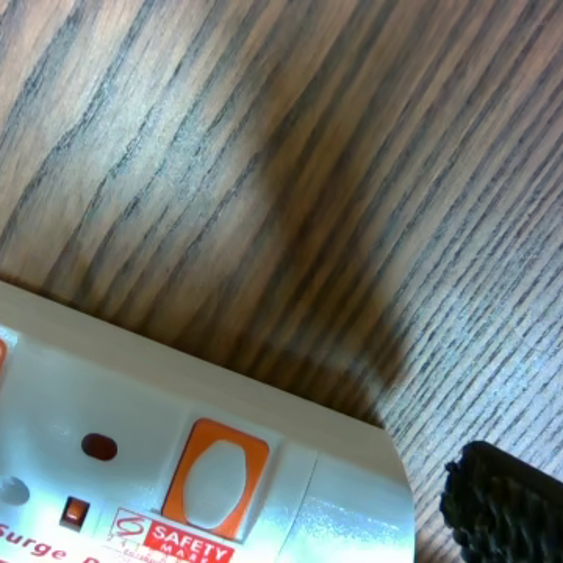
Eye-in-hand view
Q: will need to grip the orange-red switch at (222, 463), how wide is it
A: 0.016 metres
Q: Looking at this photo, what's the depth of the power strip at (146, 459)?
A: 0.097 metres
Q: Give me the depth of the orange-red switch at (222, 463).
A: 0.097 metres
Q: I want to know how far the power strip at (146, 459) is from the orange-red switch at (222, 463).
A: 0.015 metres
